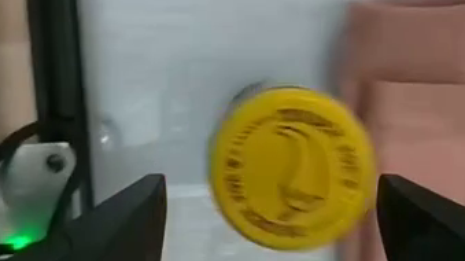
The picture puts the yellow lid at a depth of 12.8 centimetres.
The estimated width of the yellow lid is 4.8 centimetres.
